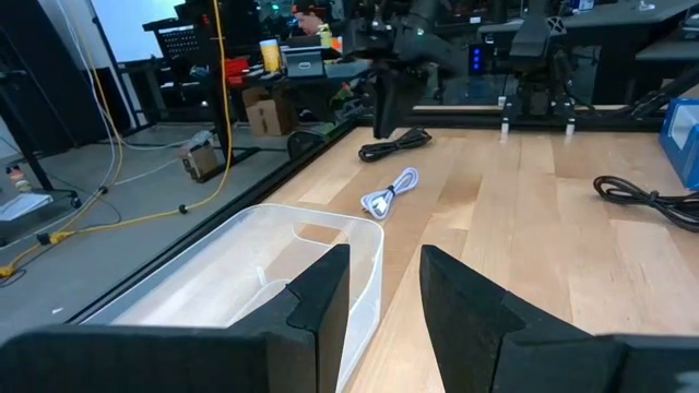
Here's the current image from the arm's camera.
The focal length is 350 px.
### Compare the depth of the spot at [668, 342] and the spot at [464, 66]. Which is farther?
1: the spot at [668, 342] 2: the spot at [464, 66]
2: the spot at [464, 66]

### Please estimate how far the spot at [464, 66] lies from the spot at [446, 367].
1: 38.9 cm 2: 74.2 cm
1: 38.9 cm

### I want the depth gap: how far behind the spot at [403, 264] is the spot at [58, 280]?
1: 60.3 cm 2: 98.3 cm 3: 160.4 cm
3: 160.4 cm

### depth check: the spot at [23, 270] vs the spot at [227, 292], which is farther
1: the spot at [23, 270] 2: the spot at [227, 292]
1: the spot at [23, 270]

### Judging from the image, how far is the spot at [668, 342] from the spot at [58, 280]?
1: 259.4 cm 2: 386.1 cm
1: 259.4 cm

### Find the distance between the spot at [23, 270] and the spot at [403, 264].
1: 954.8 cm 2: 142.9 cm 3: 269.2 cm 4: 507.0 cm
3: 269.2 cm

